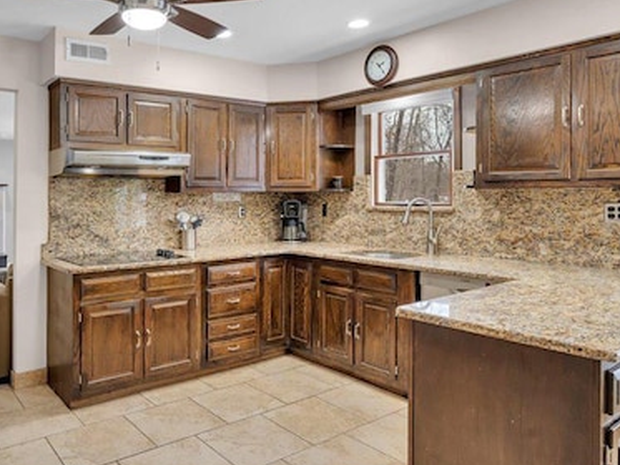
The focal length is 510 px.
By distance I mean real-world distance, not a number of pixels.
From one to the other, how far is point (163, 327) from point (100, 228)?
99 centimetres

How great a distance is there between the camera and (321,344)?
13.6 ft

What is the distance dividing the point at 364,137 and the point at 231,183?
1.27 meters

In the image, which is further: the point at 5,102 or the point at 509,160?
the point at 5,102

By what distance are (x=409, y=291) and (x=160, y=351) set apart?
177 cm

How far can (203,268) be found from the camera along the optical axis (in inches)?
150

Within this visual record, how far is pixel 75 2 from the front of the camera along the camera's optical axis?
2.83 metres

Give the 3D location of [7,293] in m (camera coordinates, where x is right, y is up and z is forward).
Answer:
(-2.30, -0.47, 3.59)

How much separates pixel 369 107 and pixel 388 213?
0.93 m

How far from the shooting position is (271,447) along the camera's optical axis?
2.86 meters

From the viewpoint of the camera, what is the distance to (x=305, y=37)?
12.5ft

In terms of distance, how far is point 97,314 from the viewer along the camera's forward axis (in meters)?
3.23

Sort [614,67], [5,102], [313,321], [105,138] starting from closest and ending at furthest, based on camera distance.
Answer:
[614,67]
[105,138]
[313,321]
[5,102]

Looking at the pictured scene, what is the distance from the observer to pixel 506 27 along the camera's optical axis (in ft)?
10.9

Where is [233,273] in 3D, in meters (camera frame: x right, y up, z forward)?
(-0.61, -0.32, 3.97)

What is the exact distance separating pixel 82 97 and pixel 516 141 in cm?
287

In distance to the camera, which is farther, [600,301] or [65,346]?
[65,346]

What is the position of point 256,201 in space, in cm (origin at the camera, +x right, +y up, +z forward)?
(-53, 30, 490)

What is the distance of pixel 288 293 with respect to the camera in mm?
4357

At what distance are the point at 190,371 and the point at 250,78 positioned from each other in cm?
252

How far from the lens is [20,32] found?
3272 mm

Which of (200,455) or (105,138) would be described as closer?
(200,455)

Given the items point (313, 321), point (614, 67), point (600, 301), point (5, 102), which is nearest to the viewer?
point (600, 301)
